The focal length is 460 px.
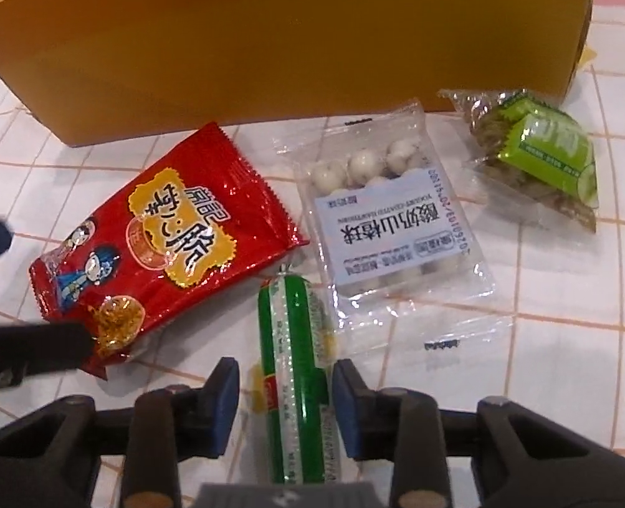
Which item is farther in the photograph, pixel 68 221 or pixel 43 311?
pixel 68 221

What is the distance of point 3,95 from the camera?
32.2 centimetres

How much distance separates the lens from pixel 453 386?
0.547 feet

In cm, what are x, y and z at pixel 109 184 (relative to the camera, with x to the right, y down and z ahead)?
(-11.4, -4.0, 24.5)

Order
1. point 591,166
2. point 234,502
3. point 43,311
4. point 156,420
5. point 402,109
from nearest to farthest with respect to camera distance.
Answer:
point 234,502 → point 156,420 → point 591,166 → point 43,311 → point 402,109

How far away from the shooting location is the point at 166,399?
91mm

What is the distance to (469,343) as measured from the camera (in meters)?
0.172

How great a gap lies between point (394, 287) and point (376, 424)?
96mm

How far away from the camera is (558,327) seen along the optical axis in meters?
0.167

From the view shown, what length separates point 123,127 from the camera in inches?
9.73

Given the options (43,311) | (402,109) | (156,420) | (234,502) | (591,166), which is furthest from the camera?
(402,109)

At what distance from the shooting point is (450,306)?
18.1 centimetres

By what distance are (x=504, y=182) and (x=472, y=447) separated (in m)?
0.108

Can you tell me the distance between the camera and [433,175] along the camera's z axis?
18.8 centimetres

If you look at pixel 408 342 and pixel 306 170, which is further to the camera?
pixel 306 170

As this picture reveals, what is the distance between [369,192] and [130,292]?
0.105 metres

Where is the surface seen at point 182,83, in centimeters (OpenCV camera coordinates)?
(-6.3, -8.4, 21.3)

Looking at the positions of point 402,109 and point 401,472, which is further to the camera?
point 402,109

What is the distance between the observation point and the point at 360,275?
0.173 metres

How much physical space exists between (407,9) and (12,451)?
19.1 cm

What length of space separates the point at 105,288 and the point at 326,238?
0.095 metres

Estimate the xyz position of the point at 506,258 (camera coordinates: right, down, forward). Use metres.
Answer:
(0.081, 0.002, 0.184)

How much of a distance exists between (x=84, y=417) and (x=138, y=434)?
0.014 meters
